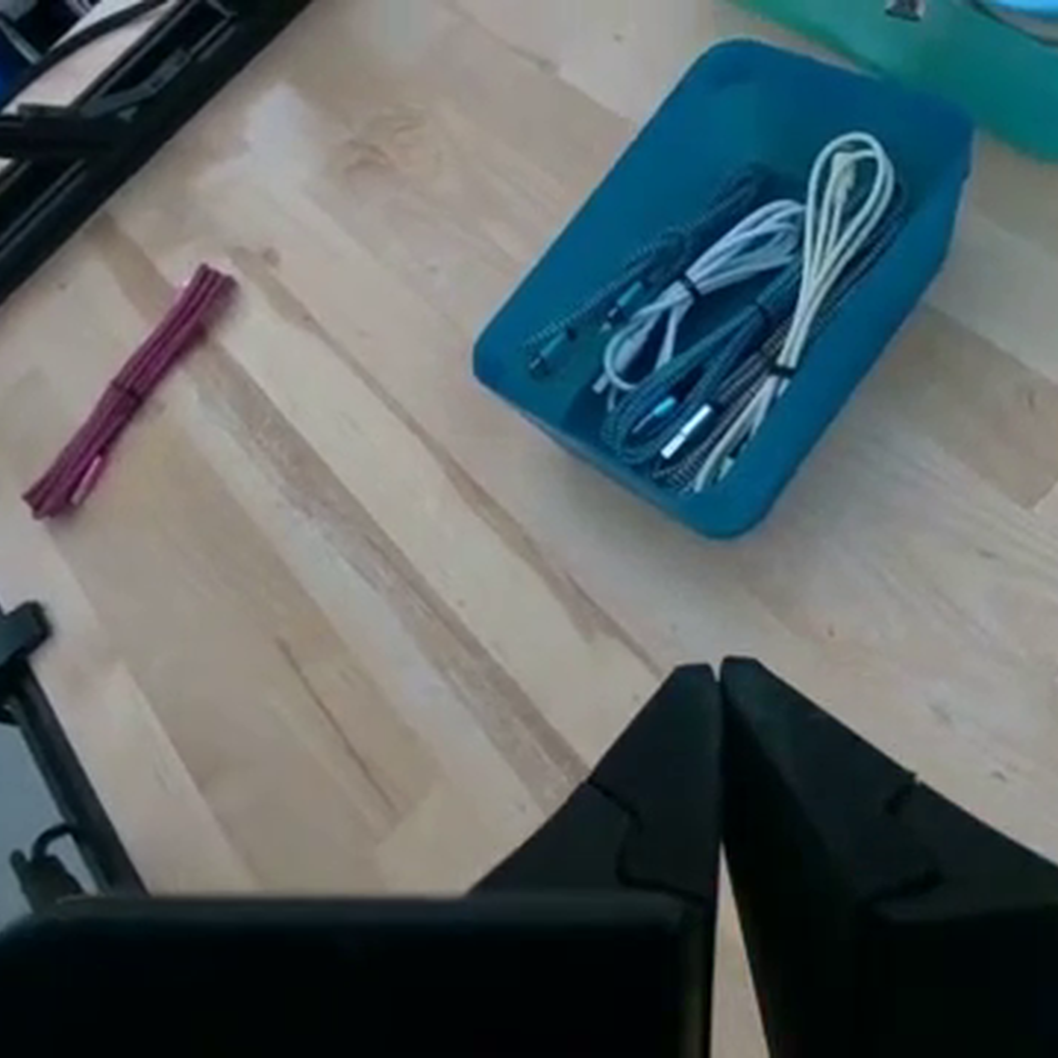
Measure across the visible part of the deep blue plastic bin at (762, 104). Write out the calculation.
Physical size ~ 13.3 cm
Edge pixels: (613, 171), (873, 358)
Size in pixels = sqrt((873 - 613)**2 + (358 - 171)**2) = 320 px
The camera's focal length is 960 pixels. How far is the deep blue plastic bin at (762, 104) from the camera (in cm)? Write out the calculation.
Depth = focal length * physical size / size in pixels = 960 * 13.3 / 320 = 39.9 cm
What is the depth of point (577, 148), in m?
0.502
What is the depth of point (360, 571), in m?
0.449
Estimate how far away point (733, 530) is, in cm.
38.3
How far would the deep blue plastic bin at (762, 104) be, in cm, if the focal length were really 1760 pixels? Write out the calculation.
Depth = focal length * physical size / size in pixels = 1760 * 13.3 / 320 = 73.2 cm
